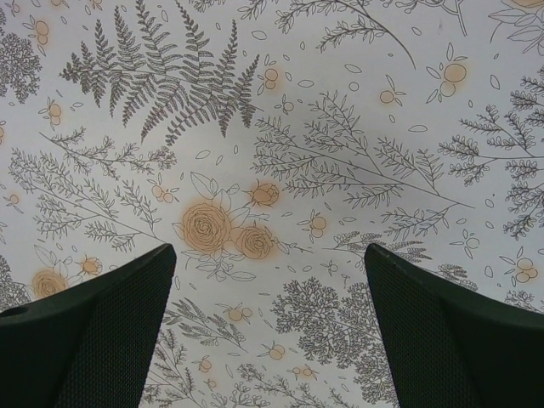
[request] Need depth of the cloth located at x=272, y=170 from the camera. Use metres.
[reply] 0.244 metres.
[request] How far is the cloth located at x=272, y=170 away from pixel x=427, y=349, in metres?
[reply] 0.173 metres.
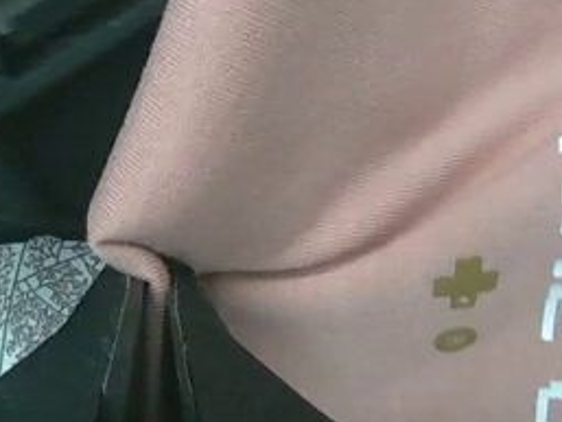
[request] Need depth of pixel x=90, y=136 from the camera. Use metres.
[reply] 0.136 metres.
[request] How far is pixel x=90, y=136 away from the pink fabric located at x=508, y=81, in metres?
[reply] 0.090 metres.
